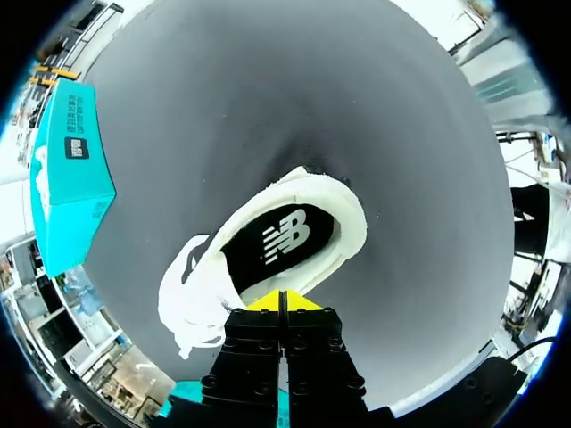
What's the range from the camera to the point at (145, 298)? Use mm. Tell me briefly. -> The point at (145, 298) is at a depth of 255 mm.
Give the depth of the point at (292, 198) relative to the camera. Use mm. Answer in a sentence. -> From the look of it, the point at (292, 198) is 121 mm from the camera.
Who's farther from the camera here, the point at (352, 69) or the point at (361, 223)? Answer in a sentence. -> Between the point at (352, 69) and the point at (361, 223), the one lying at greater depth is the point at (352, 69).
